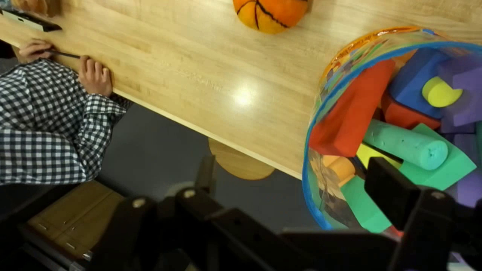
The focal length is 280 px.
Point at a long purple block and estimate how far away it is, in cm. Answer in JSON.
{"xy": [461, 70], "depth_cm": 31.5}
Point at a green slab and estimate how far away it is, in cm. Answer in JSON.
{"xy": [439, 178], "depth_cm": 34.0}
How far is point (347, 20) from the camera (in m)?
0.50
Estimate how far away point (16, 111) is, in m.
0.71
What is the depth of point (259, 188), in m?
2.15
